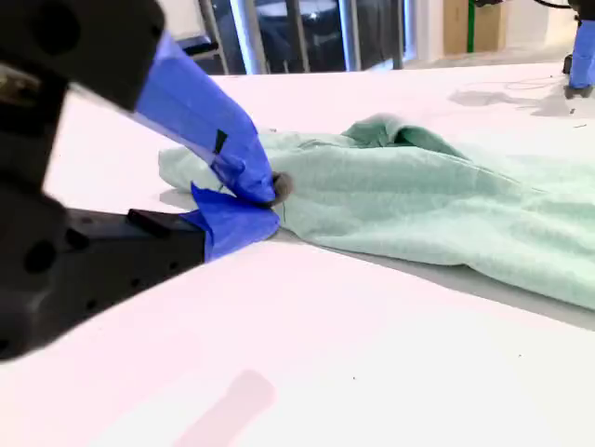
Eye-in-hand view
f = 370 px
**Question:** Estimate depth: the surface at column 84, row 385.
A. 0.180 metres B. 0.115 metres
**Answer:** B. 0.115 metres

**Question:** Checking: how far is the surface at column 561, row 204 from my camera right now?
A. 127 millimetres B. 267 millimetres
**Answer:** A. 127 millimetres

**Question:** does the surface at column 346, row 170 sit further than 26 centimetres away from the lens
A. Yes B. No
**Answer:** B. No

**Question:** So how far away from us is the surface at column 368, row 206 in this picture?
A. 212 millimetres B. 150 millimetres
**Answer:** B. 150 millimetres

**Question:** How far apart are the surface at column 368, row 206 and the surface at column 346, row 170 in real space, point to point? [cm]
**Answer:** 1.7 centimetres

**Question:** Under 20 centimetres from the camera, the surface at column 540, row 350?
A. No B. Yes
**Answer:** B. Yes

